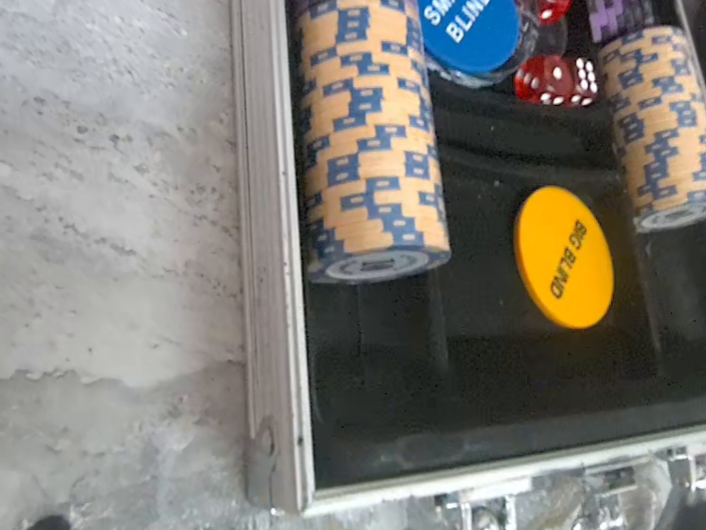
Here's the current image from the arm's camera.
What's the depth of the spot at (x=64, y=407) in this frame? 161 millimeters
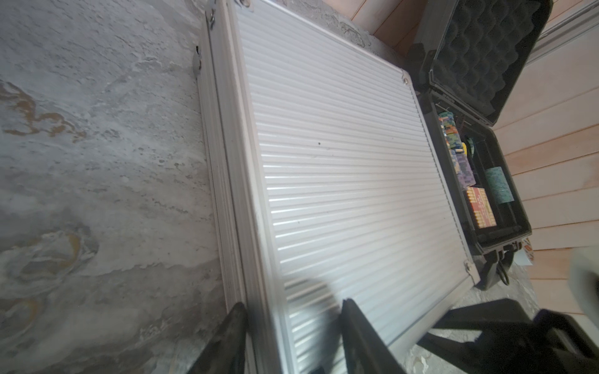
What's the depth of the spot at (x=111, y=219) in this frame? 109 millimeters
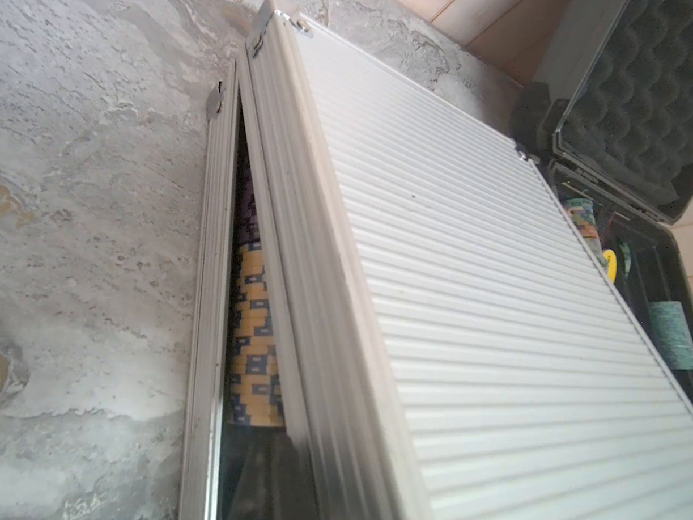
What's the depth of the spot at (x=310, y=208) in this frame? 103 millimeters
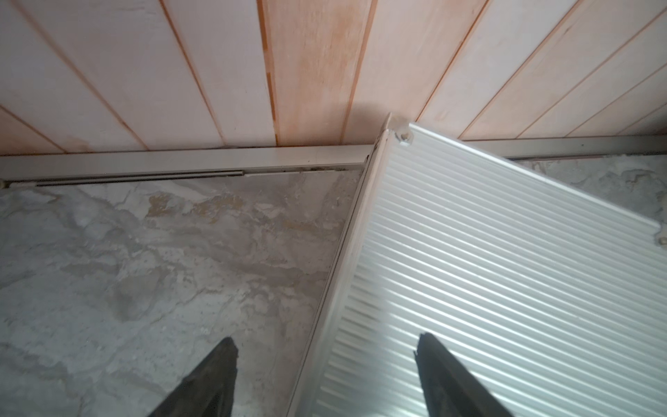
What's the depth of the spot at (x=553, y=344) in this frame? 125 millimeters
